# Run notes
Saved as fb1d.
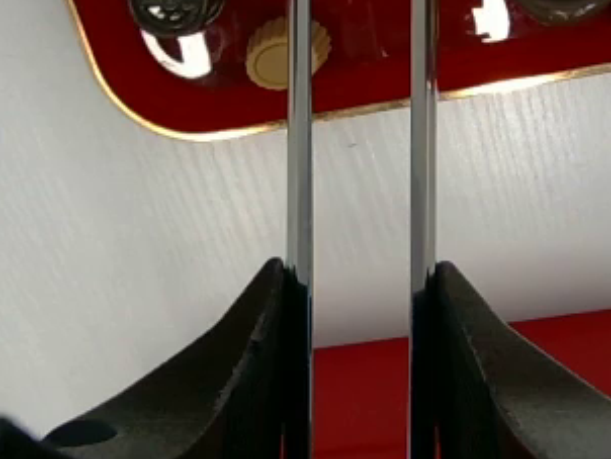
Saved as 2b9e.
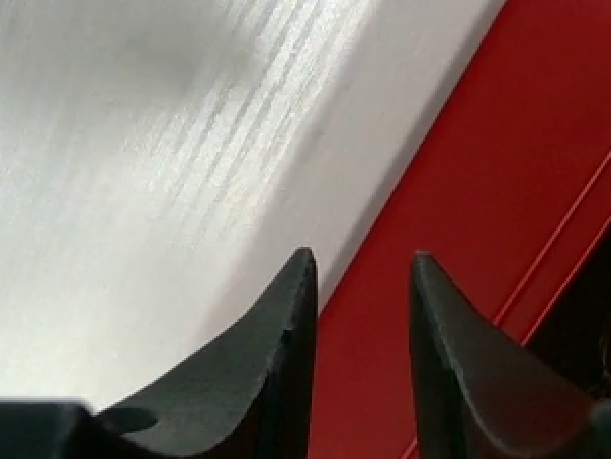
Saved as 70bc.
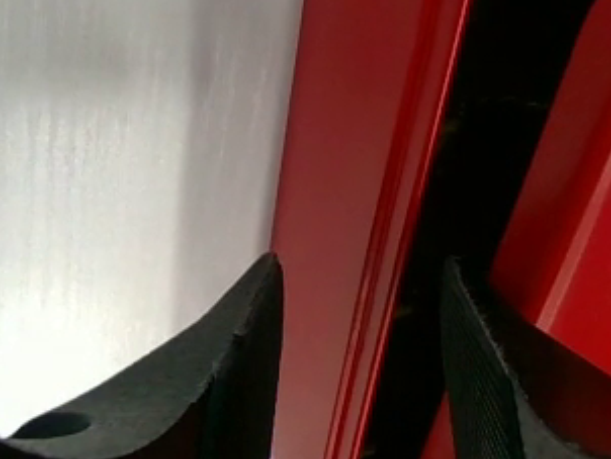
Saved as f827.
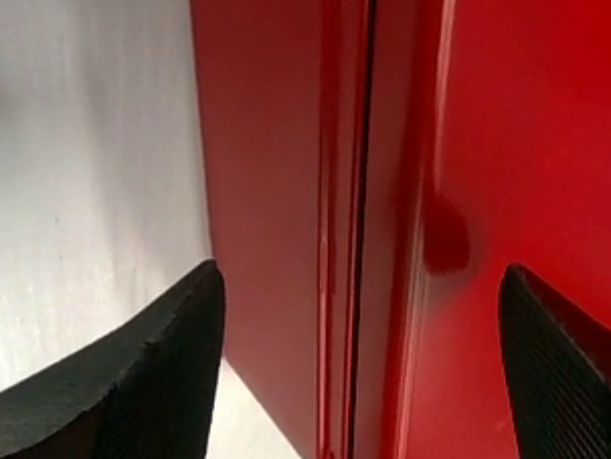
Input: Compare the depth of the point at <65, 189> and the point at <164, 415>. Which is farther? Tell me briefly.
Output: The point at <65, 189>.
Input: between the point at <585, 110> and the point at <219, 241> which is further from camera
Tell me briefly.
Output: It's the point at <219, 241>.
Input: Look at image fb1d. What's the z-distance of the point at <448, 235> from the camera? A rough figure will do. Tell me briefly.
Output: It's 11 inches away.
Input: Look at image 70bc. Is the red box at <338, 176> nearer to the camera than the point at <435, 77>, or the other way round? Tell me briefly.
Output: The point at <435, 77> is closer.
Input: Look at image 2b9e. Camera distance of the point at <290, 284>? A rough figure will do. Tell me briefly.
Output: 5 inches.
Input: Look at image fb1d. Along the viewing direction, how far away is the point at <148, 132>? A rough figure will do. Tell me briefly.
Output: About 10 inches from the camera.
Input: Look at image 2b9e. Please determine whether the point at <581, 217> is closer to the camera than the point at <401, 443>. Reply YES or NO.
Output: YES
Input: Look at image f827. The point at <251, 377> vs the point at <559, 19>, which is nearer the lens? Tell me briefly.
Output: Going with the point at <559, 19>.
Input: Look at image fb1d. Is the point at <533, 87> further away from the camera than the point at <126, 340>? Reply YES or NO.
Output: NO
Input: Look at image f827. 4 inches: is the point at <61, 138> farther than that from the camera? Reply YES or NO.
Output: YES
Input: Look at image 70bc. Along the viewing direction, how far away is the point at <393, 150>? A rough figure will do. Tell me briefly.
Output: I'd say 5 inches.
